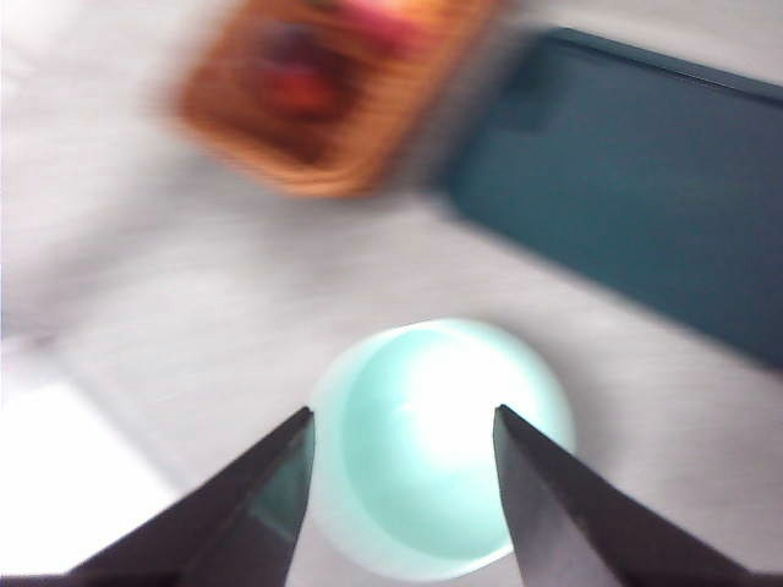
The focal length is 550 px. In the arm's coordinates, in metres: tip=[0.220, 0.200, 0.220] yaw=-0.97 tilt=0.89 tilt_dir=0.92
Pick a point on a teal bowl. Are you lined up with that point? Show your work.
Teal bowl: at (406, 495)
Spot straight below the gripper: (535, 507)
Offset right in the picture ≈ -0.071 m
Offset up in the picture ≈ 0.008 m
Picture right, in the arm's axes = (cos(yaw), sin(yaw)) = (cos(-0.97), sin(-0.97)) = (0.565, -0.825)
Picture up, in the arm's axes = (-sin(yaw), cos(yaw)) = (0.825, 0.565)
Move = offset right · picture right + offset up · picture up = -0.071 · (0.565, -0.825) + 0.008 · (0.825, 0.565) = (-0.034, 0.063) m
Goal = tip + move = (0.220, 0.200) + (-0.034, 0.063) = (0.186, 0.263) m
Length of the move = √((-0.034)² + 0.063²) = 0.072 m
Lined up (within 0.02 m)? 0.072 ≥ 0.02, so no
